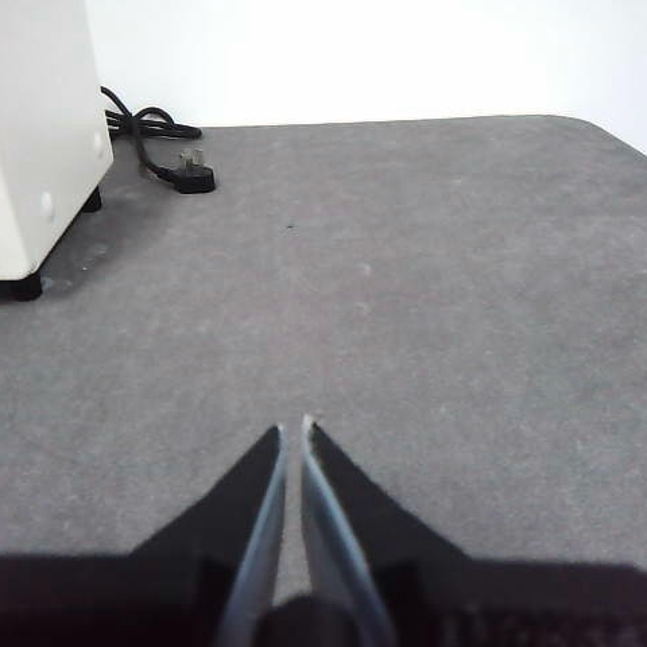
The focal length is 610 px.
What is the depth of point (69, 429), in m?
0.303
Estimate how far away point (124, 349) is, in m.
0.357
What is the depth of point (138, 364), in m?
0.346
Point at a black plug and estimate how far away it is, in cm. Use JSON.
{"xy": [190, 178], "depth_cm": 55.6}
